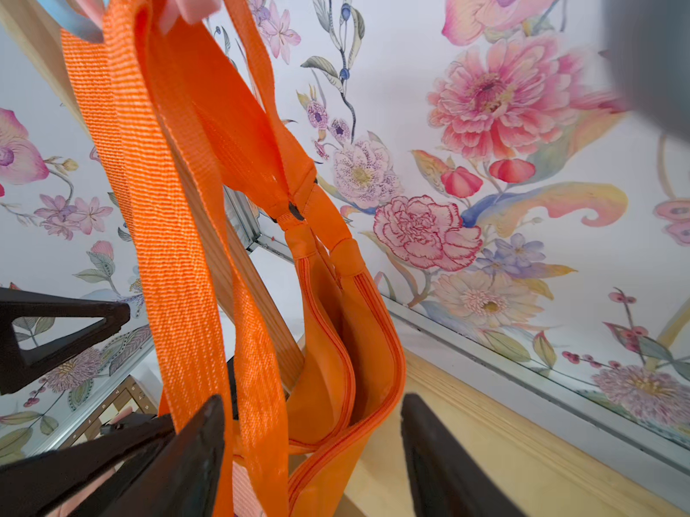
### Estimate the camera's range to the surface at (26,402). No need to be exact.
46 centimetres

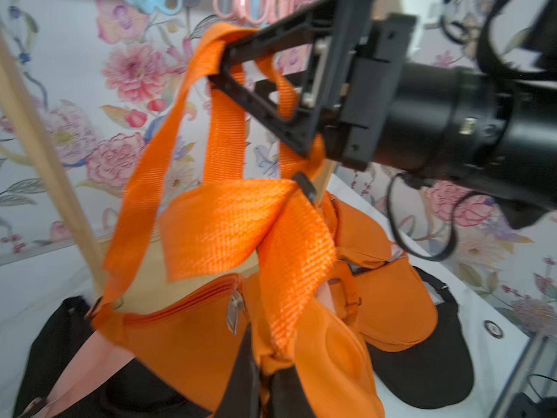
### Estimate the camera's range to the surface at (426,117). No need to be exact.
12 centimetres

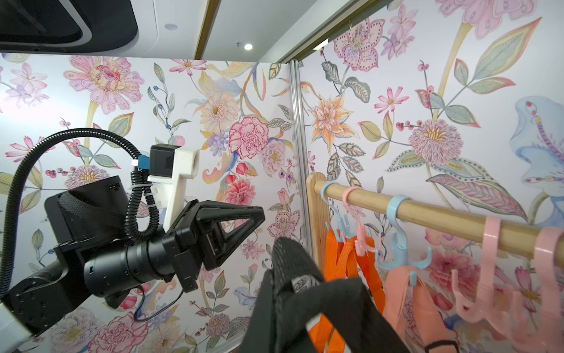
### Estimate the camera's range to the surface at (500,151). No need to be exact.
35 centimetres

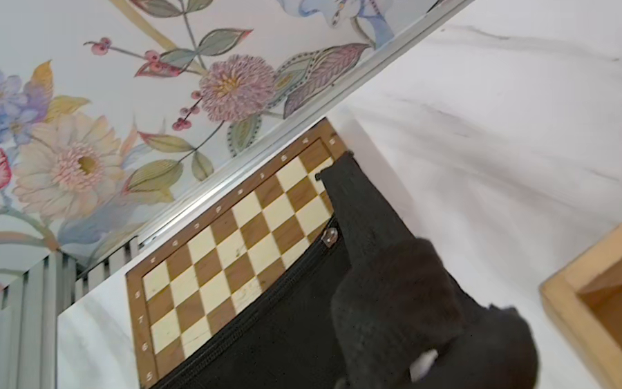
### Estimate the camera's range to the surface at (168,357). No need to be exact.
40 centimetres

